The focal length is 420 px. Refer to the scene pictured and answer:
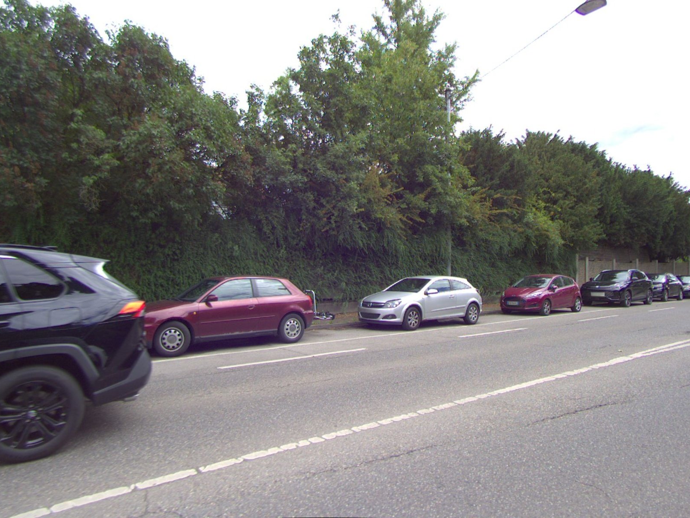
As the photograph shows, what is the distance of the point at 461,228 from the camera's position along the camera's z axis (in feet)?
58.2

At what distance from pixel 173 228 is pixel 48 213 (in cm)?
277

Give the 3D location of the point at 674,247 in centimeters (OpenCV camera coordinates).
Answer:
(2845, -97, 3790)

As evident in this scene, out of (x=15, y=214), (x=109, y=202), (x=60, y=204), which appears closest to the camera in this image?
(x=15, y=214)

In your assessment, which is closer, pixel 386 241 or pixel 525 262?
pixel 386 241

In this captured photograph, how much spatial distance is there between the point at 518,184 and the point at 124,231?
55.1ft

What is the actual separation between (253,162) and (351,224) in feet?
11.5

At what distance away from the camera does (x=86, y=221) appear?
988cm

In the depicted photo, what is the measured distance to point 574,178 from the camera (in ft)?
78.6

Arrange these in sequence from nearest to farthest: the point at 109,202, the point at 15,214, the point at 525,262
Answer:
the point at 15,214
the point at 109,202
the point at 525,262

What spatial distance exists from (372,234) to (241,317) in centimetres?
702

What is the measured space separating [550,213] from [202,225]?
18748mm

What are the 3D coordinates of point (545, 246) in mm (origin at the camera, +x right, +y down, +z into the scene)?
(9598, -582, 20801)

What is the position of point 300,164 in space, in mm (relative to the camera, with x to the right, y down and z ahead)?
(-1349, -2751, 12830)

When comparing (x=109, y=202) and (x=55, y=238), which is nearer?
(x=55, y=238)

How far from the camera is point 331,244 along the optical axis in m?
14.0

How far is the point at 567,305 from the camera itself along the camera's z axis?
1794cm

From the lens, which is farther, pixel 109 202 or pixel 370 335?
pixel 109 202

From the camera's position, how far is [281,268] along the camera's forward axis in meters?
12.8

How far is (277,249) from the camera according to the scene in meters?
12.8

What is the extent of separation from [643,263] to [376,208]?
2854cm

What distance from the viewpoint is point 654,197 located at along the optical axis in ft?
93.6

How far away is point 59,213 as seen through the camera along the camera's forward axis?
355 inches
